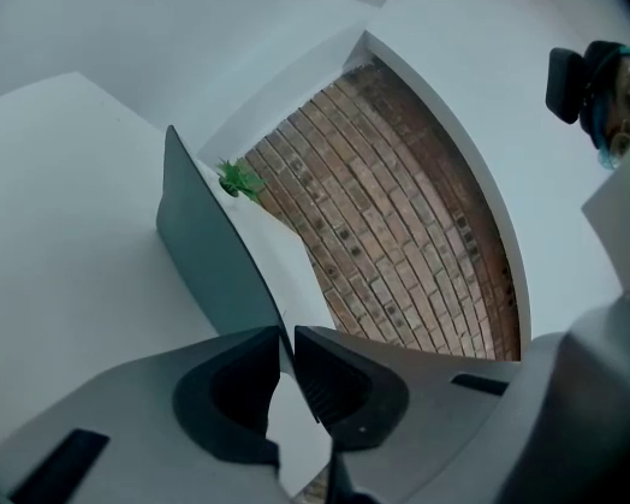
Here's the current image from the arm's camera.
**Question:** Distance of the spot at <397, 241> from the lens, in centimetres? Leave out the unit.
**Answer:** 65.9

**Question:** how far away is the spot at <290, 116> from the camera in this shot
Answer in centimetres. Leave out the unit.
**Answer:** 59.5

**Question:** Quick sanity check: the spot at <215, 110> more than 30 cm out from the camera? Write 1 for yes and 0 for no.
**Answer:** 1

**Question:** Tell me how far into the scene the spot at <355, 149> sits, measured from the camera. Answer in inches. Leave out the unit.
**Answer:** 23.7

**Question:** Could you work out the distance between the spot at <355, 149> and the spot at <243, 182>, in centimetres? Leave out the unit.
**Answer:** 47.9

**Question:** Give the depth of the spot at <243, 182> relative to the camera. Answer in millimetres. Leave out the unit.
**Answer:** 304

